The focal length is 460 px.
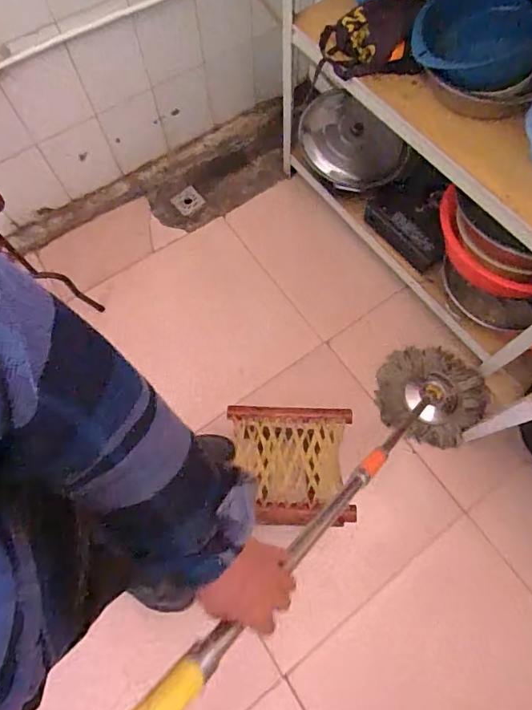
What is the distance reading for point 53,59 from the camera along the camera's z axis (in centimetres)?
115.4

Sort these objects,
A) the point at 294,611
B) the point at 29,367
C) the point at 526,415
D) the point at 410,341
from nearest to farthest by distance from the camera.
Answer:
the point at 29,367, the point at 526,415, the point at 294,611, the point at 410,341

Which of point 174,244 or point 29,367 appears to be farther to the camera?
point 174,244

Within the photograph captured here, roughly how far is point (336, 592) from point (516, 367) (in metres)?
0.77

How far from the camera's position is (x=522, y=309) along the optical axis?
109.7cm

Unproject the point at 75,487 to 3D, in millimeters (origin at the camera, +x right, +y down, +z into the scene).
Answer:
(-125, 84, 318)

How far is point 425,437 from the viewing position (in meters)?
1.32

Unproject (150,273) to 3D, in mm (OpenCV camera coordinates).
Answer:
(-385, -278, 1528)

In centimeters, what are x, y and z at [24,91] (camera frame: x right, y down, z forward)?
(-65.0, -71.4, 118.3)

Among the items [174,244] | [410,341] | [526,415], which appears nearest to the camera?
[526,415]

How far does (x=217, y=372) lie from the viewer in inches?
56.54

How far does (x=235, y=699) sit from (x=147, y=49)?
1728mm

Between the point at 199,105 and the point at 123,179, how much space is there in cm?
36.9

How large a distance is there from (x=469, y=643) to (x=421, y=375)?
2.220 feet

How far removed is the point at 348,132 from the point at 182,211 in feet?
2.08

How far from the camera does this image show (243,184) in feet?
5.32

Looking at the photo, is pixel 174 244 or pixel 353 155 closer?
pixel 353 155

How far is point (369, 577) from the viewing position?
1.26 meters

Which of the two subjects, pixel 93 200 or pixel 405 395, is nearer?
pixel 405 395

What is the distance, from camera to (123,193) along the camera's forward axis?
62.47 inches

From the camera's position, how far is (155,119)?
1.50 m

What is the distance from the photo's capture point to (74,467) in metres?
0.31

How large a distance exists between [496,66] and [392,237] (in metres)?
0.55
